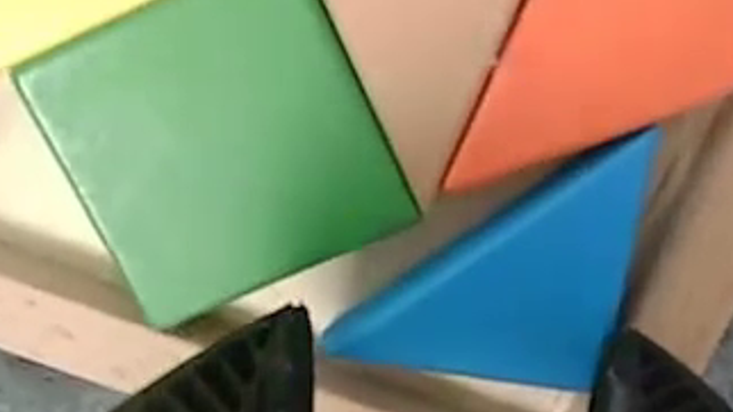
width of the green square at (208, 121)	36 mm
